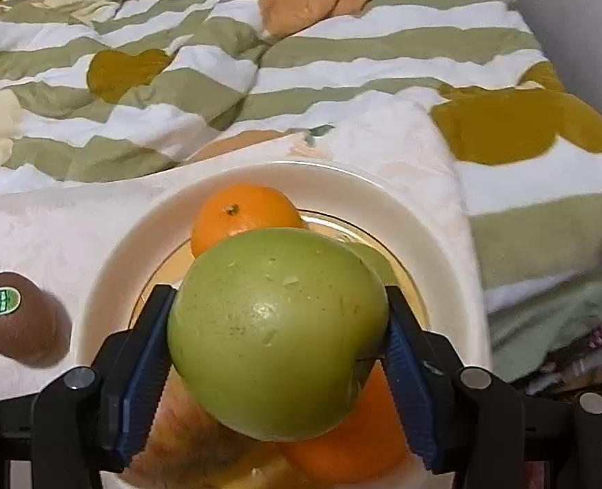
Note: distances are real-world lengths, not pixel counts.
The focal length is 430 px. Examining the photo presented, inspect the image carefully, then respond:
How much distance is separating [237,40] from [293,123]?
8.01 inches

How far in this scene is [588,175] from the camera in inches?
13.59

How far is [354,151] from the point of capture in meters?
0.27

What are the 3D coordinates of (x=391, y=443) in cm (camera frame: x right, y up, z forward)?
(3.6, -7.9, 15.1)

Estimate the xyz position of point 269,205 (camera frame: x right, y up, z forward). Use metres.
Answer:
(-0.015, 0.018, 0.200)

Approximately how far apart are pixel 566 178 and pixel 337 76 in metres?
0.37

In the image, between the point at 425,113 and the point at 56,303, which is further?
the point at 425,113

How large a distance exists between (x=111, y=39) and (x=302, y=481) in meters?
0.85

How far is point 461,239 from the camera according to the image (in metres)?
0.22

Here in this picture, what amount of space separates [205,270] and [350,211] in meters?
0.15

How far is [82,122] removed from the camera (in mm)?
599

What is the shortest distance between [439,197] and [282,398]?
0.18m

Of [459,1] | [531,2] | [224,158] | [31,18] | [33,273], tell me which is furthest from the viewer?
[531,2]

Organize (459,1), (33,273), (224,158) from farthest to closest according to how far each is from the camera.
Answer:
(459,1)
(224,158)
(33,273)

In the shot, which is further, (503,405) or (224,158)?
(224,158)

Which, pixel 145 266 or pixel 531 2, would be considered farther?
pixel 531 2

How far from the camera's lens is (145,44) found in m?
0.69

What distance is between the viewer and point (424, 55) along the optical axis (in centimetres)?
58.3

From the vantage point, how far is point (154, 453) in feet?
0.43

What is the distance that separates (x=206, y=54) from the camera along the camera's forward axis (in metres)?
0.56

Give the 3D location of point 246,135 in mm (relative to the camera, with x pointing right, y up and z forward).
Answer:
(-68, 135, 511)

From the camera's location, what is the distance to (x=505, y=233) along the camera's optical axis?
37.2 cm

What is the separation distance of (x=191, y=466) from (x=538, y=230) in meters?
0.36
